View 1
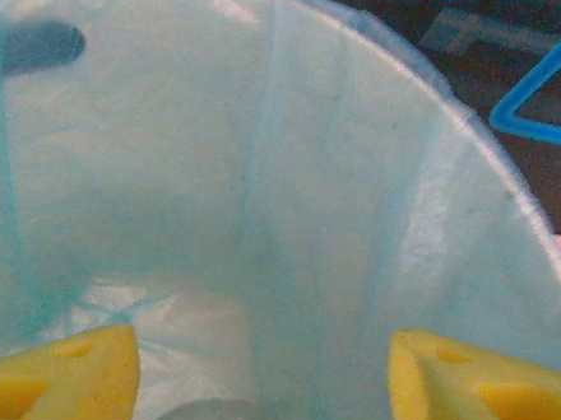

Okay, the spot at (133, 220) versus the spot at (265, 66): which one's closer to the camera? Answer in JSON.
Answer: {"answer": "spot at (265, 66)"}
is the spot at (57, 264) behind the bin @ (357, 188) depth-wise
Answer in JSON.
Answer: {"answer": true}
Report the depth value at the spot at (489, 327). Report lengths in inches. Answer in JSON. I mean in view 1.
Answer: {"answer_in": 6.9}
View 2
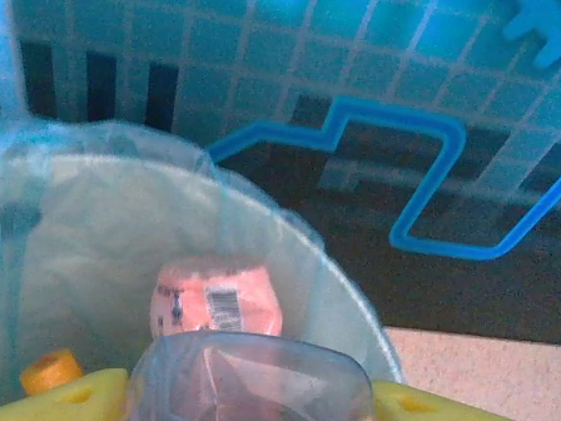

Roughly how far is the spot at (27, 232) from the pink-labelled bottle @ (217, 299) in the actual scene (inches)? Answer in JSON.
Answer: {"answer_in": 4.7}
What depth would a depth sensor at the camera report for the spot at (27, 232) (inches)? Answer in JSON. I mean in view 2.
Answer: {"answer_in": 10.3}
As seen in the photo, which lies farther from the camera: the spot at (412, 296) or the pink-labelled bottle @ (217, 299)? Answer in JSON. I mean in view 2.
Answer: {"answer": "spot at (412, 296)"}
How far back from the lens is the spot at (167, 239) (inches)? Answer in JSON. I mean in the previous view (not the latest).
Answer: {"answer_in": 11.9}
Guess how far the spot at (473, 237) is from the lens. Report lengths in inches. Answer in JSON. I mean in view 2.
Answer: {"answer_in": 19.3}
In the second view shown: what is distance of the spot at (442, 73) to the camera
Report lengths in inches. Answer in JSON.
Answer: {"answer_in": 14.0}
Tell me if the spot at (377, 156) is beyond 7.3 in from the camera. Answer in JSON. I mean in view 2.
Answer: {"answer": true}
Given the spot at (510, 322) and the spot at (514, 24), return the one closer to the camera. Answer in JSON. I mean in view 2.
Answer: {"answer": "spot at (514, 24)"}
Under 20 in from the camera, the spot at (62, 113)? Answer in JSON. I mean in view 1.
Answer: {"answer": true}
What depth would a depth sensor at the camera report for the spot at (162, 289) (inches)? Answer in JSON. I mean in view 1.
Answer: {"answer_in": 13.3}
